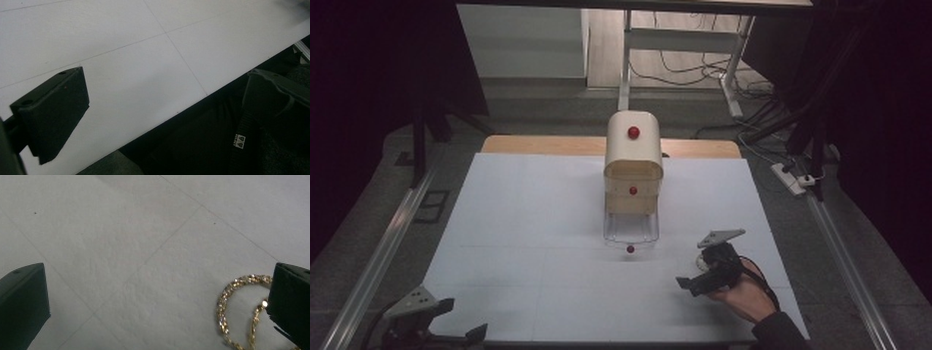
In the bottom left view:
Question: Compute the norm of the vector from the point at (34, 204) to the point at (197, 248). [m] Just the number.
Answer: 0.113

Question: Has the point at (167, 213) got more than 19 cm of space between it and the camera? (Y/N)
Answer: N

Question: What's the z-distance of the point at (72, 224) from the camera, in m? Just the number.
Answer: 0.140

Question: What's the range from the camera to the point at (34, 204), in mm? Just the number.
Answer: 145

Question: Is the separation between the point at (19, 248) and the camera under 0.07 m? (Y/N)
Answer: N

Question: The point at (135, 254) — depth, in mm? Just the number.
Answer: 132

